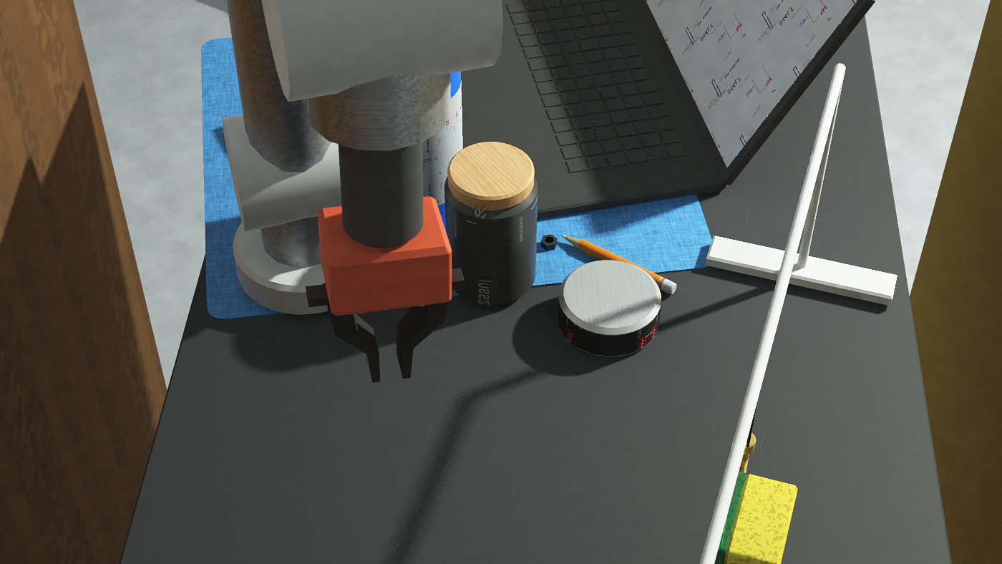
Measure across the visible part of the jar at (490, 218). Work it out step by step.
Real span: about 13.8 cm
Endpoints: (490, 142), (490, 304)
Apparent span = 304 - 142 = 162 px
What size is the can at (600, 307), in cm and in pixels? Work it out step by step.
Real span: about 8.3 cm
Endpoints: (558, 305), (660, 311)
Apparent span = sqrt((660 - 558)^2 + (311 - 305)^2) = 102 px
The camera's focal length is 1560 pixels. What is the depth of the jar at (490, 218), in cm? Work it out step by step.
Distance = focal length * real span / apparent span = 1560 * 13.8 / 162 = 132.9 cm
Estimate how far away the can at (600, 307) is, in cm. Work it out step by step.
Distance = focal length * real span / apparent span = 1560 * 8.3 / 102 = 126.9 cm
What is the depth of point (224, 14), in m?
3.070
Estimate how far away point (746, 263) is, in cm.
134.3
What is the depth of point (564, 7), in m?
1.598
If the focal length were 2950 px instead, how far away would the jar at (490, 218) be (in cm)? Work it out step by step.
Distance = focal length * real span / apparent span = 2950 * 13.8 / 162 = 251.3 cm
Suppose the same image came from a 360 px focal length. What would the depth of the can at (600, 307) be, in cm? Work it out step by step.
Distance = focal length * real span / apparent span = 360 * 8.3 / 102 = 29.3 cm
